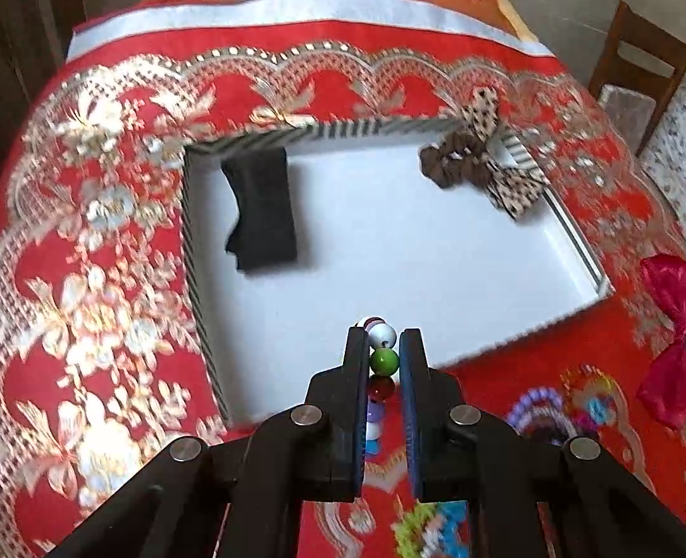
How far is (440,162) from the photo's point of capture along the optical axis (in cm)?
34.9

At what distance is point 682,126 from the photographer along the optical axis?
91.7 cm

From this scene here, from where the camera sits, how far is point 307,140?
0.335 meters

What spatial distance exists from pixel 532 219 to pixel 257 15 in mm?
394

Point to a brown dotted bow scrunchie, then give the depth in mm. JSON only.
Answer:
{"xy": [481, 158], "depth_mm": 358}

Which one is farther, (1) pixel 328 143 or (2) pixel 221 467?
(1) pixel 328 143

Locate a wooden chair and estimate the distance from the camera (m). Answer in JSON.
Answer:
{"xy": [639, 56], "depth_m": 0.745}

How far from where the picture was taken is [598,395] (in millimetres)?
277

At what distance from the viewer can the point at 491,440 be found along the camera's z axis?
0.074 metres

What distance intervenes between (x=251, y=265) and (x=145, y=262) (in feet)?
0.300

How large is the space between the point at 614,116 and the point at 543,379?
0.957m

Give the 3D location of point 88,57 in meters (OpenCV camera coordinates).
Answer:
(-0.313, -0.251, 0.337)

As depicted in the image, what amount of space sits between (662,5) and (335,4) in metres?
1.154

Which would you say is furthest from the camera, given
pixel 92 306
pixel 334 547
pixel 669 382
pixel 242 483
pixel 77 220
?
pixel 77 220

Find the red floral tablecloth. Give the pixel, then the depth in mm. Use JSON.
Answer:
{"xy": [89, 278], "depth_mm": 265}

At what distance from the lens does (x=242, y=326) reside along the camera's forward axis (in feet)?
0.874

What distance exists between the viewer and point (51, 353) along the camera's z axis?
0.762ft

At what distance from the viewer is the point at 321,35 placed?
39.1 centimetres

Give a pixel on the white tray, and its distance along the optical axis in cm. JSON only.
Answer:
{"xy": [386, 266], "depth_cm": 30.8}

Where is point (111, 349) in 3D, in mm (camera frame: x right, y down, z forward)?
(-169, 53, 244)

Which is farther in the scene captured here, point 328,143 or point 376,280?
point 328,143
